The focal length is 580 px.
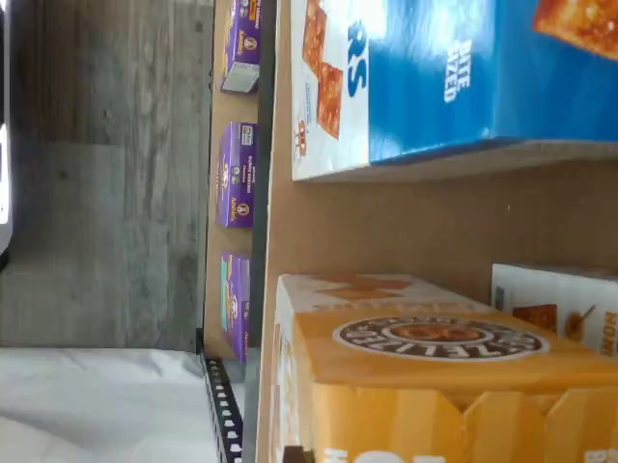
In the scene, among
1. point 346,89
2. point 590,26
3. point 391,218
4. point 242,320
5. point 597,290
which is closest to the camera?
point 590,26

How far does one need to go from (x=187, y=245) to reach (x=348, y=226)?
737 millimetres

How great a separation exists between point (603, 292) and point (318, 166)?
138 millimetres

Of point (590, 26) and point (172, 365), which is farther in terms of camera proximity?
point (172, 365)

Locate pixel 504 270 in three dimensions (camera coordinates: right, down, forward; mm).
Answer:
(109, 17, 339)

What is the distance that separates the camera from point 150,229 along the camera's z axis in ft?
3.31

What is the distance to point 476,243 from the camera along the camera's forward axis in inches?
13.83

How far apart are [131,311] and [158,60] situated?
43.2 cm

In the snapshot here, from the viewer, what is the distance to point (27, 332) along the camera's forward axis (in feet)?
3.17

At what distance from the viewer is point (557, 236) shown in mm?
364

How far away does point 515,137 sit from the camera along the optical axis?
4.64 inches

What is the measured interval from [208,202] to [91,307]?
0.868 ft

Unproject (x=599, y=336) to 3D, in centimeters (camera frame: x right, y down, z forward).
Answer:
(12.5, 4.2, 26.1)

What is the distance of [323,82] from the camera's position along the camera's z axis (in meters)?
0.25

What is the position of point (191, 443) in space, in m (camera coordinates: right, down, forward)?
(-0.206, 0.331, 0.963)

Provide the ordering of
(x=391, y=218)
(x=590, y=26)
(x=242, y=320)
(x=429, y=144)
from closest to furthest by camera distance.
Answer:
(x=590, y=26)
(x=429, y=144)
(x=391, y=218)
(x=242, y=320)

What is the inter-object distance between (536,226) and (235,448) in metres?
0.38

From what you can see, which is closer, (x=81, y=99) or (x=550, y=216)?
(x=550, y=216)

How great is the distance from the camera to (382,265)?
33.8 cm

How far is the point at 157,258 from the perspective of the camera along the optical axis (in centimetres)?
101.5

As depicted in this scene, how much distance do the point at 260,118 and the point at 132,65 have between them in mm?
713

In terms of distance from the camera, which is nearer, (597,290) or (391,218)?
(597,290)

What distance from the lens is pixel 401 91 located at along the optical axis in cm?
16.6
